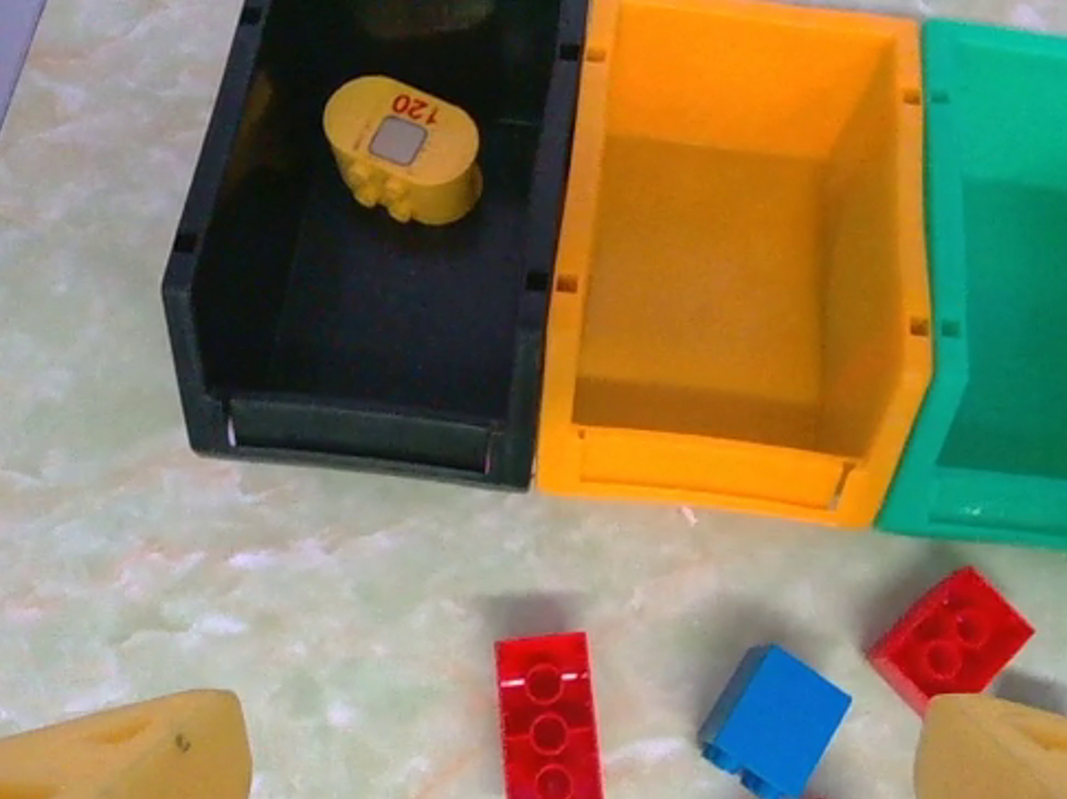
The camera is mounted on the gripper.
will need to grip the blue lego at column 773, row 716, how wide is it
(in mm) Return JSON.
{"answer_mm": 37}

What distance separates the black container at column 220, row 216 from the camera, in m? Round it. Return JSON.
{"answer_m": 0.28}

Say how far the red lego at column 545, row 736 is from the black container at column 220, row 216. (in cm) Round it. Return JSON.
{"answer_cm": 20}

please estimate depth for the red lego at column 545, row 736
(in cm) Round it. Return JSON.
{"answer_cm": 29}

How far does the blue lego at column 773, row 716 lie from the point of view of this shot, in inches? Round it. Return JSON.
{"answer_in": 11}

